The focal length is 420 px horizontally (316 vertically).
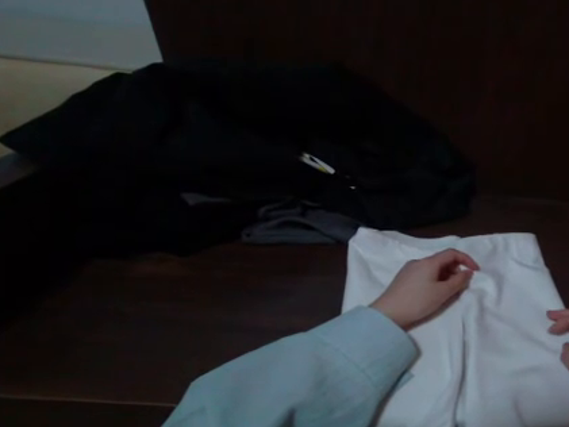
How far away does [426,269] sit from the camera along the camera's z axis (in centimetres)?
37.4

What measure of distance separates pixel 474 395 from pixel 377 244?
8.92 inches

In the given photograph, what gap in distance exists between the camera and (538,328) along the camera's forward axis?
1.111 ft

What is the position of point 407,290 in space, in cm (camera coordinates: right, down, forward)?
(10.7, 9.2, 36.6)

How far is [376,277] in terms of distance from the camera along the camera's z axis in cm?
44.2

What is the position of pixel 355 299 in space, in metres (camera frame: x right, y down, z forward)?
(0.070, 0.114, 0.420)

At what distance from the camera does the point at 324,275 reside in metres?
0.530

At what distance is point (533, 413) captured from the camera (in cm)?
27.0

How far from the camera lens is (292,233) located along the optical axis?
0.529 meters

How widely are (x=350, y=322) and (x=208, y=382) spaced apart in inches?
4.30

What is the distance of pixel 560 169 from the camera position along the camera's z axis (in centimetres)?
53.2

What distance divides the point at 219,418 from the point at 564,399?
25.0 centimetres

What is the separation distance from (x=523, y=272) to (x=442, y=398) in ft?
0.677

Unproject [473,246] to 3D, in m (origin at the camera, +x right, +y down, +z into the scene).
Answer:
(0.208, 0.051, 0.440)

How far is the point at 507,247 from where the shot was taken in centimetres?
44.4

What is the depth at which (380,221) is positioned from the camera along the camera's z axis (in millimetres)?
531

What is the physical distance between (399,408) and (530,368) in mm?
118
